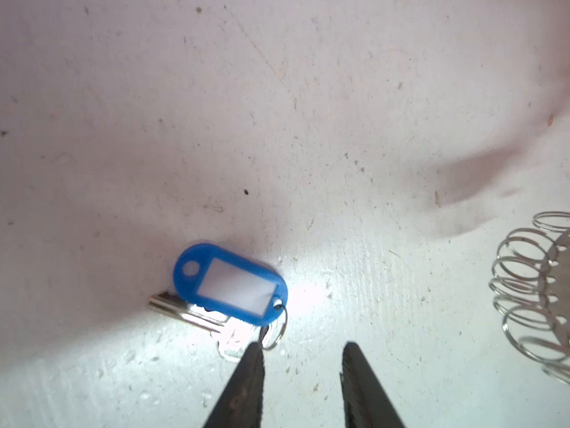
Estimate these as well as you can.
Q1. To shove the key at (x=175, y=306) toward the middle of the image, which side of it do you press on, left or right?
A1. left

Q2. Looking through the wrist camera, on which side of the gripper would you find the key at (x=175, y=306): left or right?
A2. left

